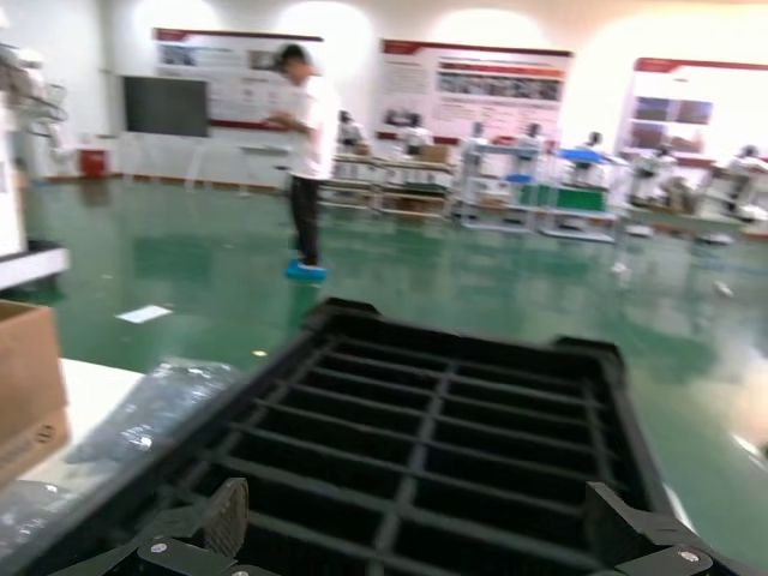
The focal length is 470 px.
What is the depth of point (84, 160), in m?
7.231
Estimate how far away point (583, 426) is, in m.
0.404
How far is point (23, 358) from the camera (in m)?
0.457
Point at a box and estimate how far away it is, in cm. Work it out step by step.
Position in the image: (33, 396)
Edges: (34, 306), (34, 465)
Size in the image = 465 − 306 = 159 px
True size ≈ 17.1 cm
Depth = focal length × true size ÷ size in the image = 470 × 17.1 ÷ 159 = 50.5 cm
